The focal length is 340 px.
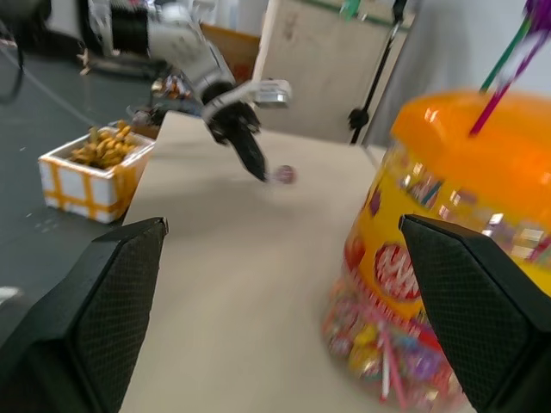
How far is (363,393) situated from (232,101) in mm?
330

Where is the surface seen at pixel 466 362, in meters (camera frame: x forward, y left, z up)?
(0.071, -0.043, -0.034)

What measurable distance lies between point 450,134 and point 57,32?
344mm

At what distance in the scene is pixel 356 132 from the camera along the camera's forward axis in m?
1.07

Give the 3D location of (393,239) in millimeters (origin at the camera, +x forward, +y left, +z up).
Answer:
(202, -75, -22)

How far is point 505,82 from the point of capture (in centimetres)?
14.6

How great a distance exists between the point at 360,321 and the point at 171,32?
34.3cm

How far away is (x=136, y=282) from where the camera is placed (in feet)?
0.25

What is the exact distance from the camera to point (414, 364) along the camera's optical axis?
0.725 ft

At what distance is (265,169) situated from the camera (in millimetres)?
430

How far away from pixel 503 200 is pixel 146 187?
390mm

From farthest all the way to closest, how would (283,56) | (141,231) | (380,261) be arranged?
1. (283,56)
2. (380,261)
3. (141,231)

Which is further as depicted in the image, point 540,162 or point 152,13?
point 152,13

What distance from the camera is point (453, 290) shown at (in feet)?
0.25

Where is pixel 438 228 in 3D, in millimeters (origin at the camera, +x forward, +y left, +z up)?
(83, -43, -6)

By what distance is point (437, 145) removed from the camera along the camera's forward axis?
0.17 m

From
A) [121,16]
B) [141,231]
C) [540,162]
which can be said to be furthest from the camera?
[121,16]

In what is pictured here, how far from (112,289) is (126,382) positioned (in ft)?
0.07

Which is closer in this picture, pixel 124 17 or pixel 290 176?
pixel 124 17

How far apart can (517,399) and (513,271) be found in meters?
0.02

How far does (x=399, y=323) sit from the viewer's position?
21.3cm

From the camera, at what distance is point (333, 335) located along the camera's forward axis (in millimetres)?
278

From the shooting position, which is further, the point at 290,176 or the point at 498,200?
the point at 290,176
